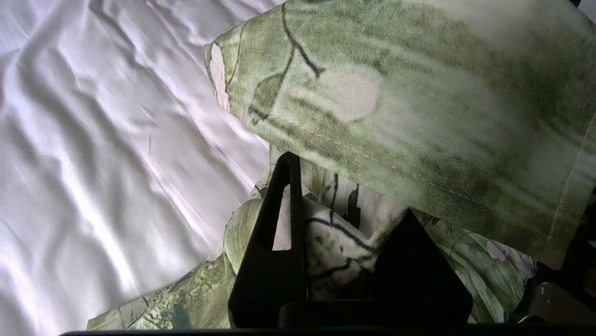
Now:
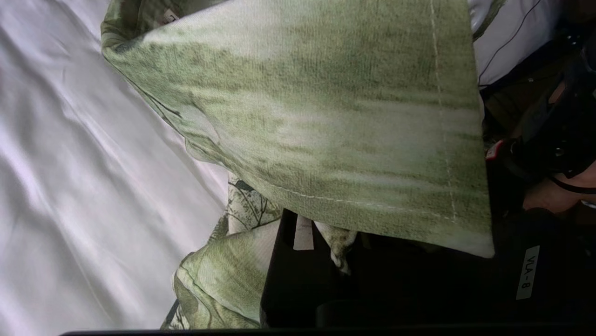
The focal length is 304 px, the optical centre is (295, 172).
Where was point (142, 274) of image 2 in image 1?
out of view
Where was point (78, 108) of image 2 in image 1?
[163, 180]
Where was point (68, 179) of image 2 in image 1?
[155, 261]
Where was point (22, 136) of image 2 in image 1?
[113, 216]
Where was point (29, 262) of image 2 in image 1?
out of view
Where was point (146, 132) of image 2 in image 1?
[229, 201]
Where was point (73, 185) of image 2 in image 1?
[160, 268]
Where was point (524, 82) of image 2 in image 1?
out of view
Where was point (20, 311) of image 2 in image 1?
out of view
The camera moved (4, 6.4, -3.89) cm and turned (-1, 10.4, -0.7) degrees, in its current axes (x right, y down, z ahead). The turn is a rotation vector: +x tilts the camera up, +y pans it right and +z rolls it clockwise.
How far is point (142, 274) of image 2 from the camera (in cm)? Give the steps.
Same point in image 1: out of view, so can't triangulate
Depth by eye ≈ 27.4 cm
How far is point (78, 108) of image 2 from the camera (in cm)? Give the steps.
Same point in image 1: (163, 180)
Lens distortion: small
Without the rotation = (163, 180) rotated by (1, -10.4, 0.7) degrees = (91, 173)
Parallax in y = 173 - 108 = 65 px
Pixels from centre = 173 - 172 = 1 px
Depth = (focal length × move down - pixels from centre × move ahead) / parallax = (304 × 6.4 - 1 × (-3.89)) / 65 = (1945.6 - (-3.89)) / 65 = 1949.49 / 65 = 30.0 cm
